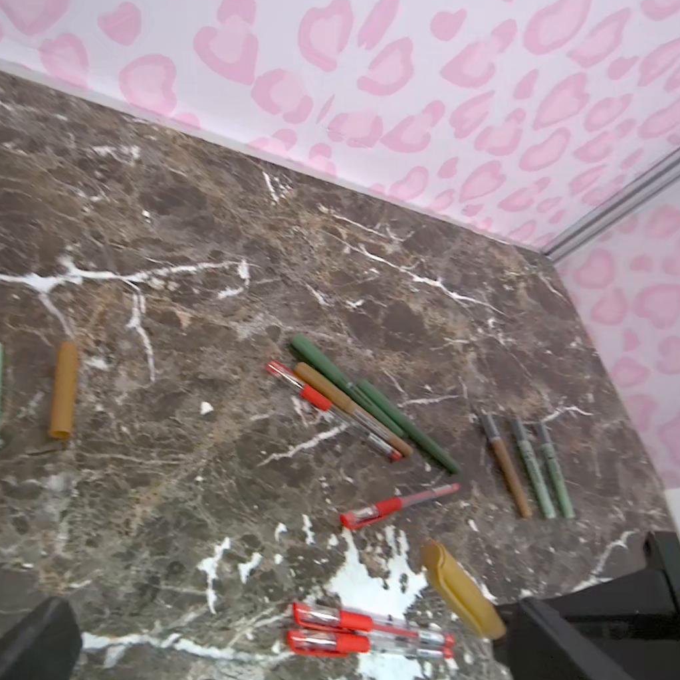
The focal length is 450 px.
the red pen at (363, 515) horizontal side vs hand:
right
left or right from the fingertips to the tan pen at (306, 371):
right
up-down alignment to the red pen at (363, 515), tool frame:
18.0 cm down
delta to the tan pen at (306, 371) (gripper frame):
1.5 cm right, 9.5 cm down, 28.8 cm forward
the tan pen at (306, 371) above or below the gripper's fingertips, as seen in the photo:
above
